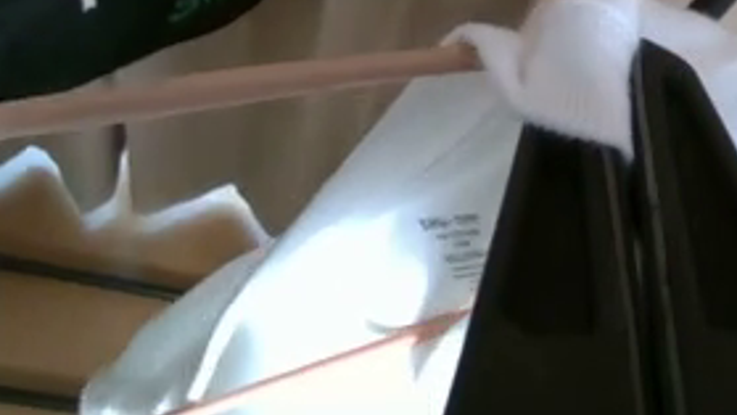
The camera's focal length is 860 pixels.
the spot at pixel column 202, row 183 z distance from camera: 1.34 m
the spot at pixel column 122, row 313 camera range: 1.33 m
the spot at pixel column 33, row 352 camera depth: 1.29 m
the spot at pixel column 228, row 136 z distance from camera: 1.21 m
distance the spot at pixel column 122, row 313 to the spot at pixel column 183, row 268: 0.10 m
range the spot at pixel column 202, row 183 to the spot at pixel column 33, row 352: 0.31 m
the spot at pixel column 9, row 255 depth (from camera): 1.33 m
